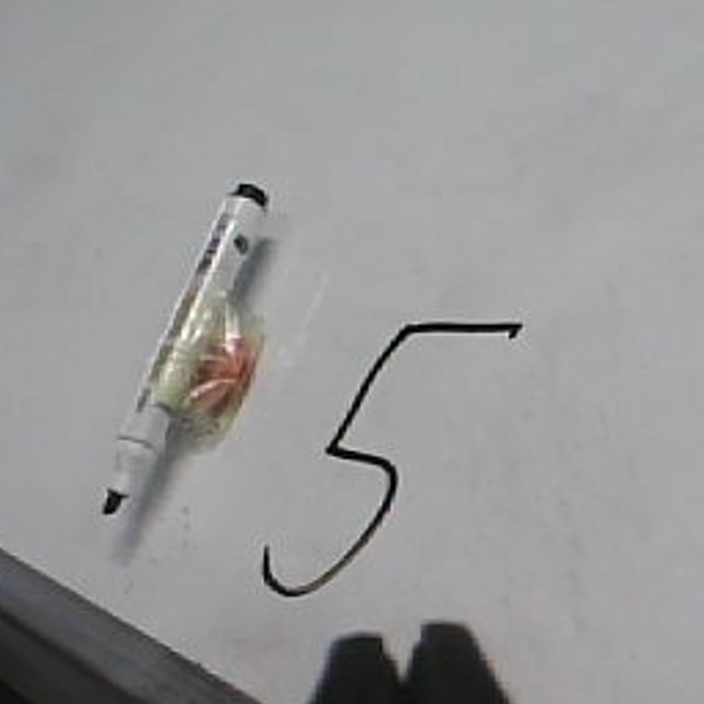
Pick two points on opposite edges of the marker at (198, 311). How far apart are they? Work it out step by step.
True size ≈ 13.2 cm
Edge pixels: (110, 511), (255, 185)
Apparent size = sqrt((255 - 110)^2 + (511 - 185)^2) = 357 px
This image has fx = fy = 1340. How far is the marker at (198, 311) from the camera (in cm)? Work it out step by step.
Depth = focal length * true size / apparent size = 1340 * 13.2 / 357 = 49.5 cm
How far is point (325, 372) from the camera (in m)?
0.466
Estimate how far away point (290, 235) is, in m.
0.514
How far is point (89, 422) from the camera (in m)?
0.531
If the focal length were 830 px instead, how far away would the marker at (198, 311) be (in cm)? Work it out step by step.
Depth = focal length * true size / apparent size = 830 * 13.2 / 357 = 30.7 cm
